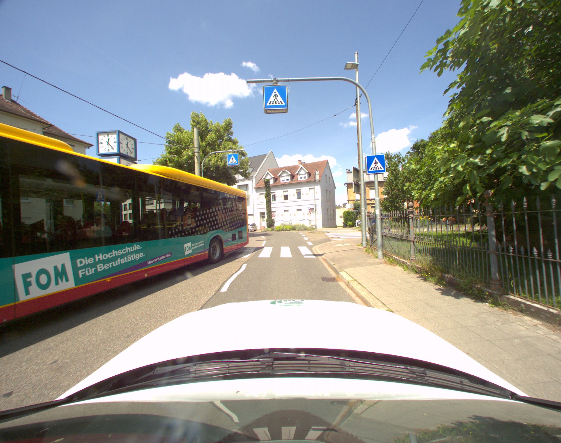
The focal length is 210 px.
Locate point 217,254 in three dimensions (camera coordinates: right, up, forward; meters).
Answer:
(-2.61, -1.33, 8.18)

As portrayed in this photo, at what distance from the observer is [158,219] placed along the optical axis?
714cm

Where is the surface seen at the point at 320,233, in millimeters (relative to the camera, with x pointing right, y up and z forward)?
(3452, -1305, 20141)

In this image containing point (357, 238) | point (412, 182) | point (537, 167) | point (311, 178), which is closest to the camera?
point (537, 167)

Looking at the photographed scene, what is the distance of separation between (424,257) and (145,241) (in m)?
6.92

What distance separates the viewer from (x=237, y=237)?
382 inches

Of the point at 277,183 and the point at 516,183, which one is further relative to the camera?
the point at 277,183

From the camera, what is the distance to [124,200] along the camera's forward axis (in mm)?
6902

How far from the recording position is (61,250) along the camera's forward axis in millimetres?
3394

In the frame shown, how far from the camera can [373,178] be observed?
126ft

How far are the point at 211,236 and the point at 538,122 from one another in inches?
304

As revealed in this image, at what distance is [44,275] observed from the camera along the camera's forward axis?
3.17 meters

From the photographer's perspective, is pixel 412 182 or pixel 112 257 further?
pixel 412 182

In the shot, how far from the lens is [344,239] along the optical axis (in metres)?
15.0

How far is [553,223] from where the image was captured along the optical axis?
5466 mm

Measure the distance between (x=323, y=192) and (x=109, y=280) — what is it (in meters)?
36.3

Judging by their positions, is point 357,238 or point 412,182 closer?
point 412,182

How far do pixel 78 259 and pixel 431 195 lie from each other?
6.65 metres

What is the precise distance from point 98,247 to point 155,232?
309cm

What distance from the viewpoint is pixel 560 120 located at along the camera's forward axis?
2.30 m

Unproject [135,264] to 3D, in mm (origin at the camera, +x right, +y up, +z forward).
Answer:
(-3293, -966, 4637)

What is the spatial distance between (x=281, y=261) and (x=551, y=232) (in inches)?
282

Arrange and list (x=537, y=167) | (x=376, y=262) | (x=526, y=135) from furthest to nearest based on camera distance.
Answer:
1. (x=376, y=262)
2. (x=526, y=135)
3. (x=537, y=167)
